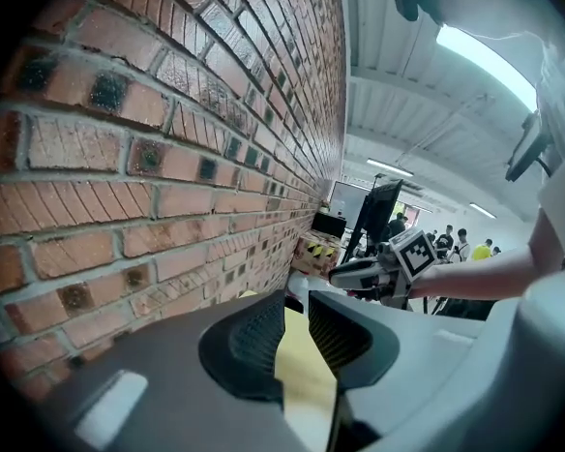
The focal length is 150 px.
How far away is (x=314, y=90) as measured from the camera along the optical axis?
0.51 meters

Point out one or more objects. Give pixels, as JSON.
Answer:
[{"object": "table", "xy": [302, 371]}]

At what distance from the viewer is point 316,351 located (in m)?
0.37

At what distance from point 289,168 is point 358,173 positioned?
14.124 feet

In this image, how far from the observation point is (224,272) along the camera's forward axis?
414 millimetres

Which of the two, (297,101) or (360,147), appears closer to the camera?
(297,101)

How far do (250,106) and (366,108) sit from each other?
268.2 cm

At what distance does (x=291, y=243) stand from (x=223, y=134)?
0.95 m

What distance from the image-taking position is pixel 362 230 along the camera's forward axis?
1.94 meters

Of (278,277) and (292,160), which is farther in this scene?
(278,277)

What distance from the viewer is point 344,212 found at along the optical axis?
8.915 ft

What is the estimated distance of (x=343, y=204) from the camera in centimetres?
255.8

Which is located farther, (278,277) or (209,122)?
(278,277)

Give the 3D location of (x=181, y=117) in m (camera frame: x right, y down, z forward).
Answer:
(-0.151, -0.156, 0.161)

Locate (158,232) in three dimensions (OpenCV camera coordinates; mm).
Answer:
(-199, 12, 197)

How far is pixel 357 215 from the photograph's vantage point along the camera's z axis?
8.610ft

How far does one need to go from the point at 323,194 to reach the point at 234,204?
1.86m

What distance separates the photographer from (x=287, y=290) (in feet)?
4.86
